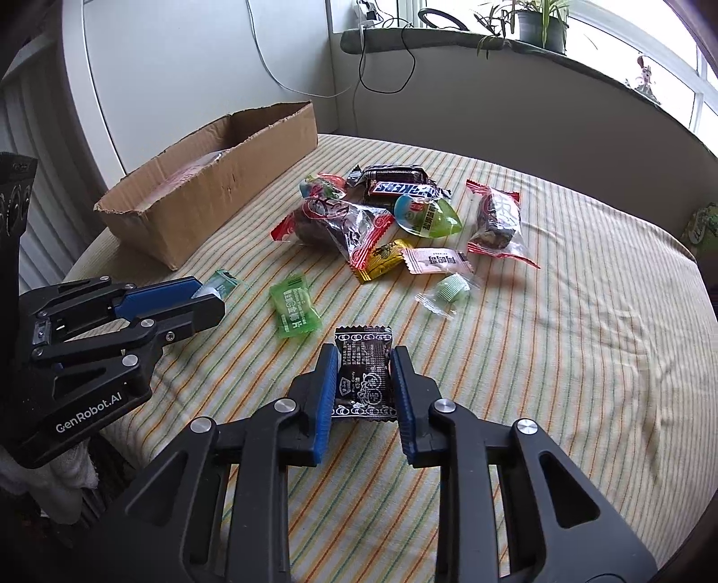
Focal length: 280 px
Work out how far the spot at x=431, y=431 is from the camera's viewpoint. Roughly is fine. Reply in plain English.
From where the picture was taken, the spot at x=431, y=431 is about 7 cm away.
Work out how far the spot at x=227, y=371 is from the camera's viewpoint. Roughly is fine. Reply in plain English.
From where the picture was taken, the spot at x=227, y=371 is about 14 cm away.
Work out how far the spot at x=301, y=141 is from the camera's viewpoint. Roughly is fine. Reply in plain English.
From where the picture was taken, the spot at x=301, y=141 is about 29 cm away.
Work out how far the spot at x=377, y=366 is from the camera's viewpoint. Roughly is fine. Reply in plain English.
From where the picture was taken, the spot at x=377, y=366 is about 12 cm away.
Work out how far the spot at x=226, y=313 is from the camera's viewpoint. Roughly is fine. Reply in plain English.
From where the picture was taken, the spot at x=226, y=313 is about 16 cm away.
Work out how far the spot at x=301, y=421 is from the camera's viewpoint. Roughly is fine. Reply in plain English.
From where the picture was taken, the spot at x=301, y=421 is about 7 cm away.
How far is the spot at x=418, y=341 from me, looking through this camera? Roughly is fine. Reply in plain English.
In this image, the depth of the spot at x=418, y=341 is roughly 15 cm.
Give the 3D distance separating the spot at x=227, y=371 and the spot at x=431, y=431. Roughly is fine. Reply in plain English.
distance from the spot at x=227, y=371 to the spot at x=431, y=431 is roughly 12 cm
